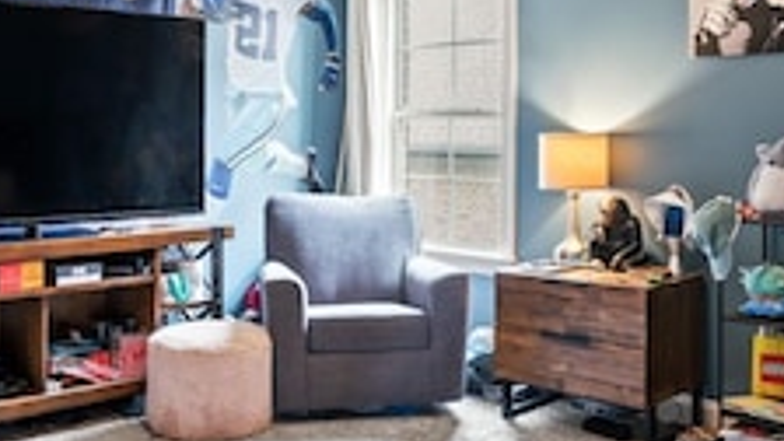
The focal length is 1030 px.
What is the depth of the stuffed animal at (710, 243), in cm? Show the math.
Endpoints: (719, 194), (712, 278)
Actual span ~ 31.9 cm
Span in the image = sqrt((719 - 712)**2 + (278 - 194)**2) = 84 px
Distance = focal length * actual span / span in the image = 1030 * 31.9 / 84 = 391.2 cm
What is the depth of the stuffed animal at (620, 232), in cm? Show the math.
Endpoints: (617, 194), (617, 270)
Actual span ~ 30.9 cm
Span in the image = 270 - 194 = 76 px
Distance = focal length * actual span / span in the image = 1030 * 30.9 / 76 = 418.8 cm
